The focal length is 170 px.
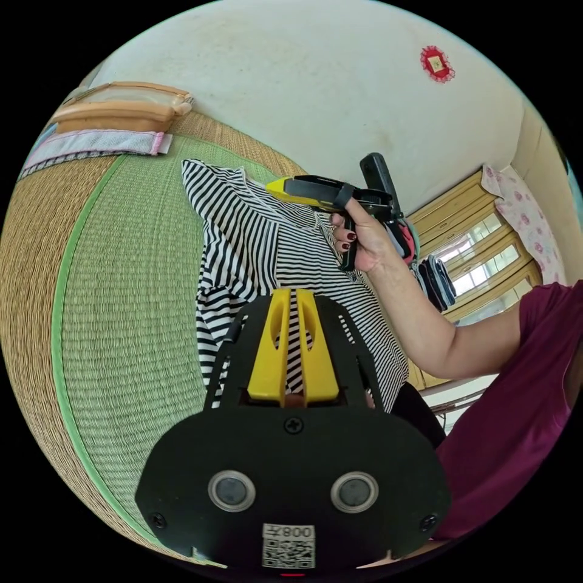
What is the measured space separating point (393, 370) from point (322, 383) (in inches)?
24.76

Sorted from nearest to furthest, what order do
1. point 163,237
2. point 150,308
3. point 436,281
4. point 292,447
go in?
point 292,447
point 150,308
point 163,237
point 436,281

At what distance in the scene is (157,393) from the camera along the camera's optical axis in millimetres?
118

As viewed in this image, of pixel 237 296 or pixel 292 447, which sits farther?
pixel 237 296

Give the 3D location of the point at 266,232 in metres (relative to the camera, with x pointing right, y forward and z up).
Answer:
(-0.062, 0.357, 0.139)

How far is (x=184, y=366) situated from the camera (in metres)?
0.151

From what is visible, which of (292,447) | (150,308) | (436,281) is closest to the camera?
(292,447)

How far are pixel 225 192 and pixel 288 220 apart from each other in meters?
0.194

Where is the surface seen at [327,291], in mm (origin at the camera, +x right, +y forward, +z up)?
(85, 439, 12)

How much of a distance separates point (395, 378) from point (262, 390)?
2.115 ft

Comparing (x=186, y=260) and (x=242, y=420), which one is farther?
(x=186, y=260)

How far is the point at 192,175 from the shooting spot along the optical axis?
248 mm

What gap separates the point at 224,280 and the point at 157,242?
0.370ft

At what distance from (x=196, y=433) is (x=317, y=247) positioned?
531mm

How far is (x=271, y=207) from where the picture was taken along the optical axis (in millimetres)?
426

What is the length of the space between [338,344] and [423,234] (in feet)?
8.270

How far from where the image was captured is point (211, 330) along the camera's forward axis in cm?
18.0

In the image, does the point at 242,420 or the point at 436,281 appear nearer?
the point at 242,420

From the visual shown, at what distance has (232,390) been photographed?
6.1 cm

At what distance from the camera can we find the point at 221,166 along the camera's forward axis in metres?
0.357

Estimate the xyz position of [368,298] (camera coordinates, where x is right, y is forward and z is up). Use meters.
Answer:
(0.294, 0.642, -0.009)

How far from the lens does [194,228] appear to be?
0.233 metres

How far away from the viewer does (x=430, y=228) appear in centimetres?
169.8
